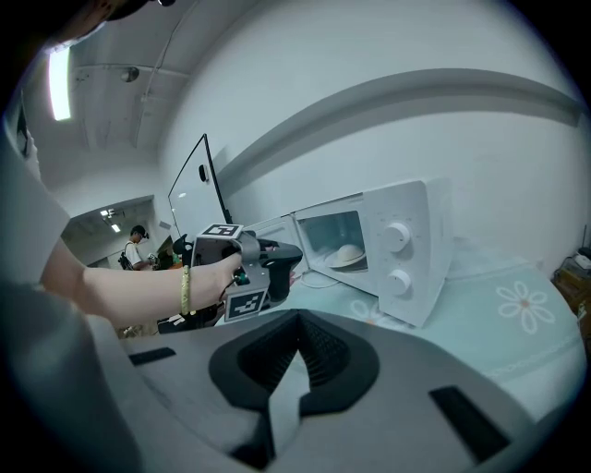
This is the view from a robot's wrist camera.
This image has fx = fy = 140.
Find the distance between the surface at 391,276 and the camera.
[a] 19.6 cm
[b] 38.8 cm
a
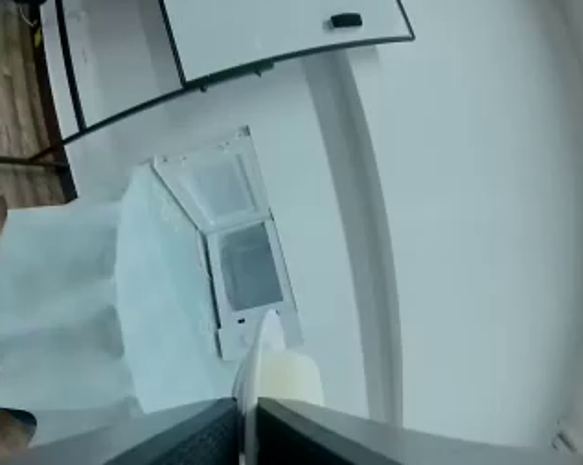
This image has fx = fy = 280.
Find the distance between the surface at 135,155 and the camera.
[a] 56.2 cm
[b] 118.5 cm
b
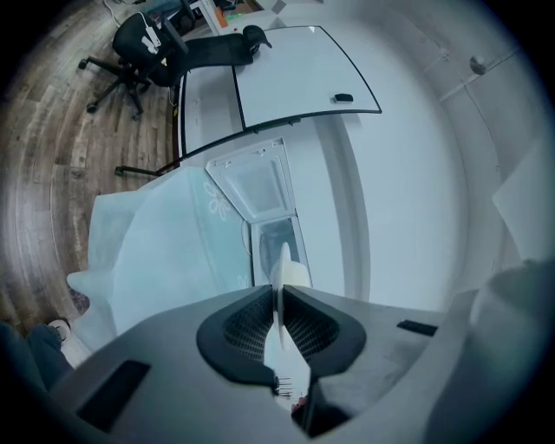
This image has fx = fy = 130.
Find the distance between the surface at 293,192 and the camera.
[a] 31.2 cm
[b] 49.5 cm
b
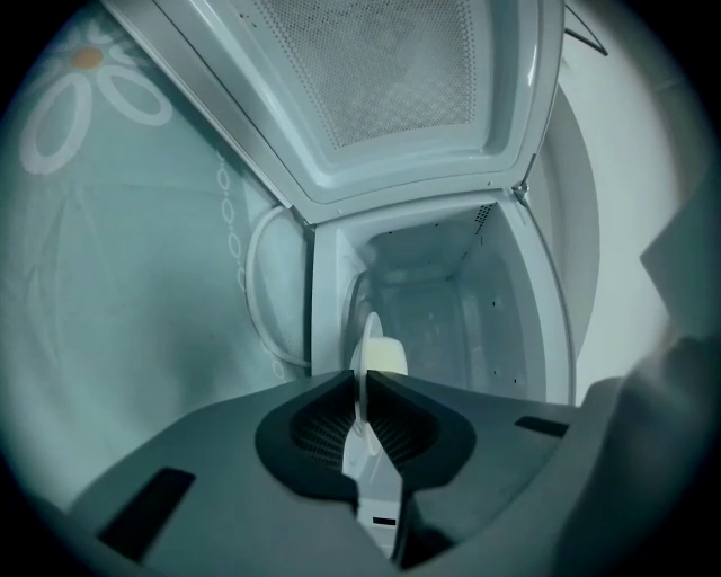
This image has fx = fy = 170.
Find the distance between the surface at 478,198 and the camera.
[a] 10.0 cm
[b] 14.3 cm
b
